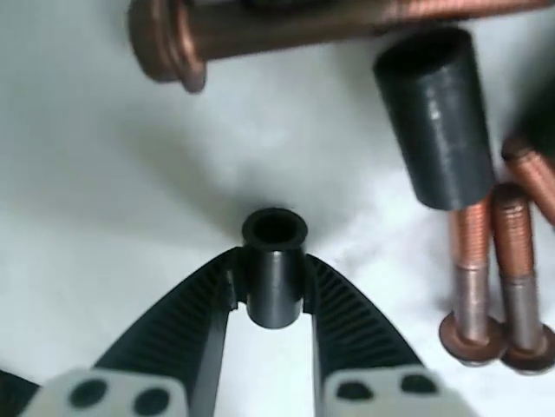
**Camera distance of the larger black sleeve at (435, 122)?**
Approximately 7.4 cm.

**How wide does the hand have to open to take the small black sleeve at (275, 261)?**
Approximately 1.8 cm.

